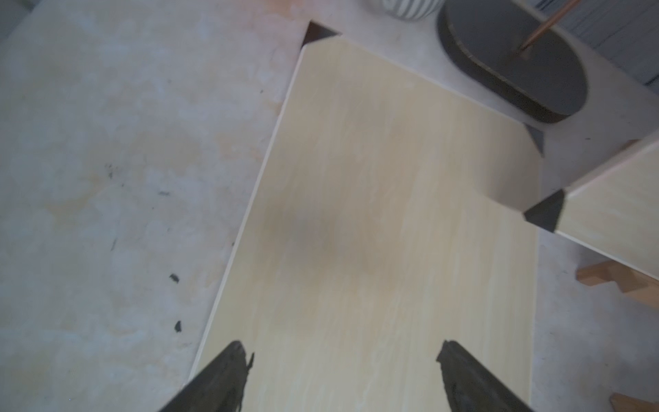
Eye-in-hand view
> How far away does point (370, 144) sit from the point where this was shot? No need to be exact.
9 inches.
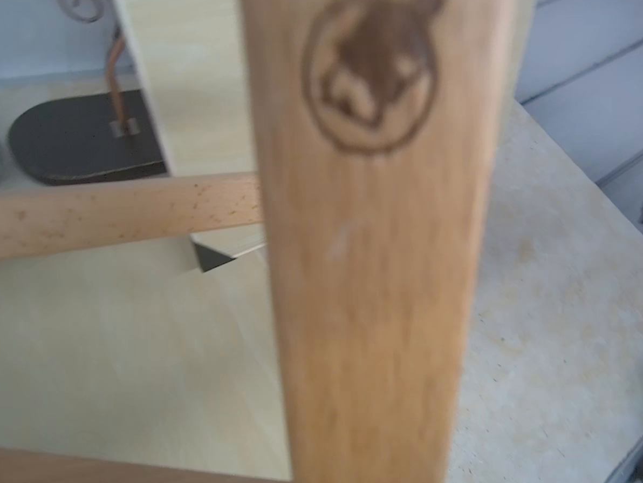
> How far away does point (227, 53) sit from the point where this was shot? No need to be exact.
10 inches.
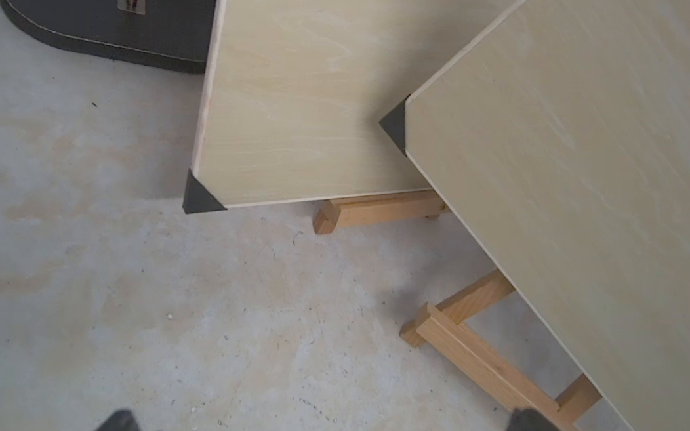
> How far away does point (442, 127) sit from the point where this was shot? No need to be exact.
11 inches.
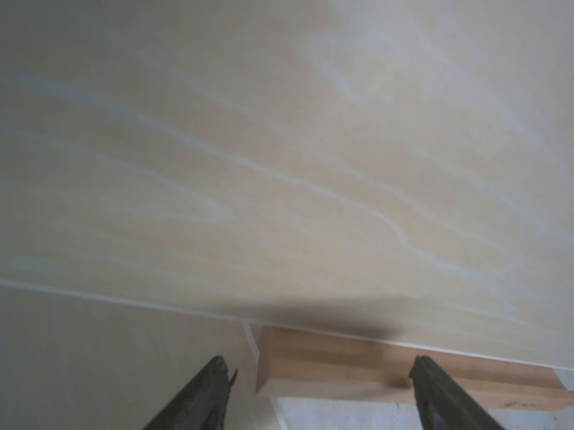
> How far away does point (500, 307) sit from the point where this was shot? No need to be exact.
3 inches.
